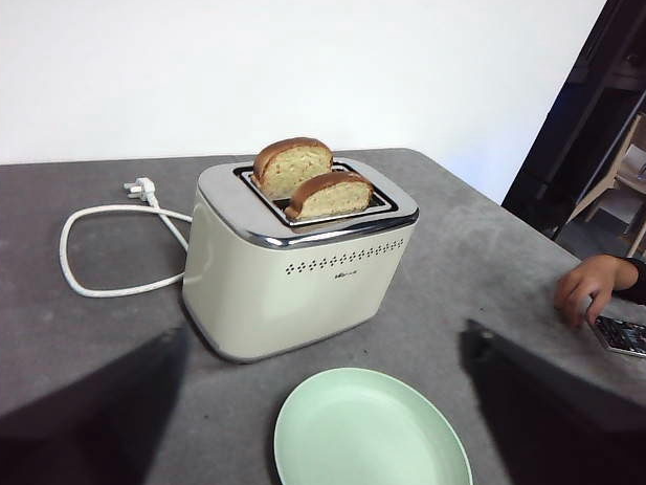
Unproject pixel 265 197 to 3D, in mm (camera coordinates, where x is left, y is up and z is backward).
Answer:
(60, 47, -492)

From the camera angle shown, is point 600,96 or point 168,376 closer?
point 168,376

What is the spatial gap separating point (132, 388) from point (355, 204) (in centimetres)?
41.9

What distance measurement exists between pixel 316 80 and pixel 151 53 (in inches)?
13.51

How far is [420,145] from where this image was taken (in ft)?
4.362

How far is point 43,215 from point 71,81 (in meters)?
0.214

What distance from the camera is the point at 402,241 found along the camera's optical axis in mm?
551

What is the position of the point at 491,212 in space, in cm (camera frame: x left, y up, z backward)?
(-38.1, 6.9, -107.2)

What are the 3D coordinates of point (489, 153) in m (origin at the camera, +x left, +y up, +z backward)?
(-0.553, 0.296, -1.577)

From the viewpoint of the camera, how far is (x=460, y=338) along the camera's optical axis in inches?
26.59

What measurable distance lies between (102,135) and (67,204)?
164mm

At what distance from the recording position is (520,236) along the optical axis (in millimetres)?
1006

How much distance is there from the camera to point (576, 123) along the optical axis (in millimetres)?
2556

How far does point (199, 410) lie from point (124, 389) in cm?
41.7

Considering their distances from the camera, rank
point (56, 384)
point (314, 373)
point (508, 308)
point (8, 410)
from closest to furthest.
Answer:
point (8, 410) < point (56, 384) < point (314, 373) < point (508, 308)

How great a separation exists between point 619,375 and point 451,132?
85.5 centimetres

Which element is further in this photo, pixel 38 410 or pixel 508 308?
pixel 508 308

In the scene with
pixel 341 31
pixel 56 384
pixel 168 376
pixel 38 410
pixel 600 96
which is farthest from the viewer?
pixel 600 96

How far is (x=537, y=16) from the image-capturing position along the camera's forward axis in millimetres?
1264

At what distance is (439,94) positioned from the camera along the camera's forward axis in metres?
1.237

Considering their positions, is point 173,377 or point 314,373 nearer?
point 173,377

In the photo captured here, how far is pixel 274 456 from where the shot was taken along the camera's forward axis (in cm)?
43.7

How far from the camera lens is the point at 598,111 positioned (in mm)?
2575
